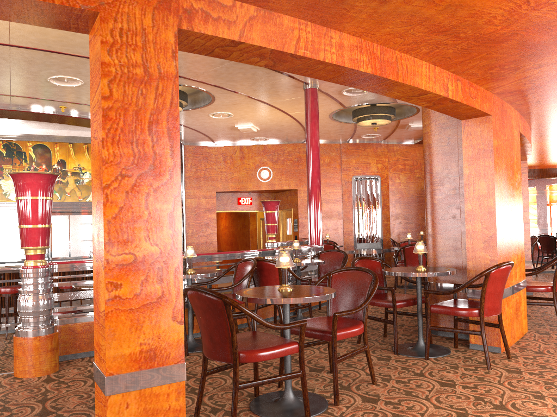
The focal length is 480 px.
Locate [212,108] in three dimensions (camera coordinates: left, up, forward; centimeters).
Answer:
(113, 183, 825)

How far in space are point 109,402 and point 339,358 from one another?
1.56m

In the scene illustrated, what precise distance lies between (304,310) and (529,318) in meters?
2.67

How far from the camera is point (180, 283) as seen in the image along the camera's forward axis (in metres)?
2.16

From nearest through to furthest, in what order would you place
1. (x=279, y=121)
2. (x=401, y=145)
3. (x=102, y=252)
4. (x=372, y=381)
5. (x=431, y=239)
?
(x=102, y=252) < (x=372, y=381) < (x=431, y=239) < (x=279, y=121) < (x=401, y=145)

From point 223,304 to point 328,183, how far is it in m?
9.40

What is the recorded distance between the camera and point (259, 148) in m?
11.7

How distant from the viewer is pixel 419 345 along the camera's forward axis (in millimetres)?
4250

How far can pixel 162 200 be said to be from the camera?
84.2 inches

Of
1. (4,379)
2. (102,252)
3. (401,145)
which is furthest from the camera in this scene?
(401,145)

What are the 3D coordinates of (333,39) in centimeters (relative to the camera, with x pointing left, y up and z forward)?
(-31, 100, 275)

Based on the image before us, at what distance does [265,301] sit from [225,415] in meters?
0.76

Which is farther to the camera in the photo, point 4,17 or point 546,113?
point 546,113

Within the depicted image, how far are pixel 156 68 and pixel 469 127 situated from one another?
3121 mm

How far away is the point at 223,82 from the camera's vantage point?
269 inches

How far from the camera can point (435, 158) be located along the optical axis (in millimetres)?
4853

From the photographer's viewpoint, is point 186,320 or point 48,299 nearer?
point 48,299

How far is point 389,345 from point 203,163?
8.06m

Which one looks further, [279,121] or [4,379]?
[279,121]

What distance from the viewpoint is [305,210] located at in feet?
38.1

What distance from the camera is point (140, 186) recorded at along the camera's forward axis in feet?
6.85

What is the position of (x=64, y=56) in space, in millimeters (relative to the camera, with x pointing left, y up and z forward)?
(2514, 1865, 5666)

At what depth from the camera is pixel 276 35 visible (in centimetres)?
251
